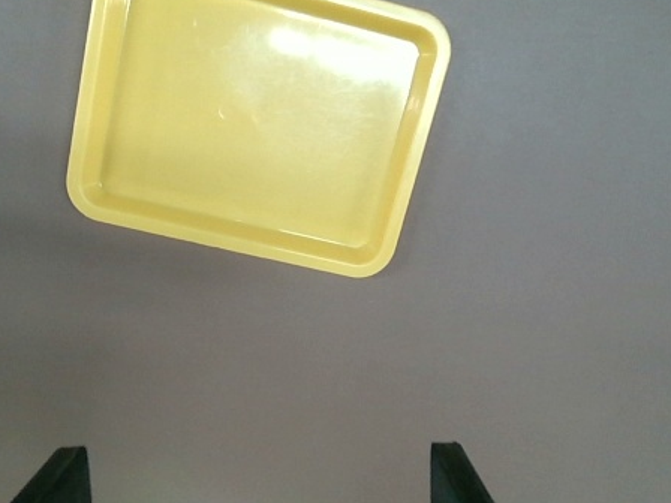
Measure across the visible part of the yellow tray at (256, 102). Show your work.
Physical span: about 33.1 cm
Edges: (82, 69), (420, 157)
Span in pixels = sqrt((420 - 82)^2 + (157 - 69)^2) = 349 px
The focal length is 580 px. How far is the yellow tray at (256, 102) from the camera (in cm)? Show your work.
Distance from the camera = focal length * physical span / span in pixels = 580 * 33.1 / 349 = 55.0 cm
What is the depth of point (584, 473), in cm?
68.4
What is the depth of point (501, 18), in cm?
55.8
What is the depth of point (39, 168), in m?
0.585
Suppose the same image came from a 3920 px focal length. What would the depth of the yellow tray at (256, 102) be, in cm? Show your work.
Distance from the camera = focal length * physical span / span in pixels = 3920 * 33.1 / 349 = 371.8 cm
